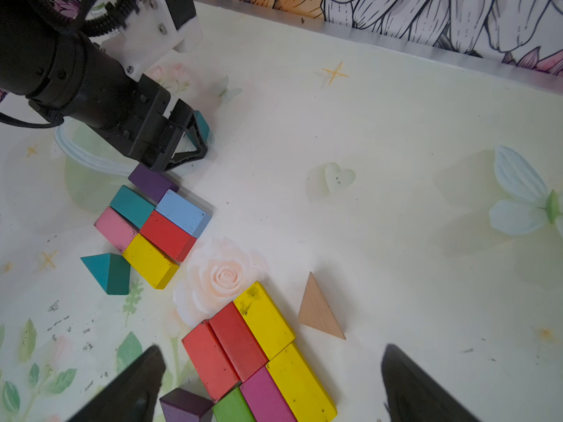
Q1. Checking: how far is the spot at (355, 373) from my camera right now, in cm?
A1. 20.3 centimeters

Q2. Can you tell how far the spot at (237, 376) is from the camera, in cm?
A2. 20.2 centimeters

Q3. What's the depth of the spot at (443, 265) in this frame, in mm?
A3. 220 millimeters

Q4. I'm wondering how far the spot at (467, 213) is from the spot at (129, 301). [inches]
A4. 14.1 inches

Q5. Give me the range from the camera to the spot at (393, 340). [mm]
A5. 207 millimeters

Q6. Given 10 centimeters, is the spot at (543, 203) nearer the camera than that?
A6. No

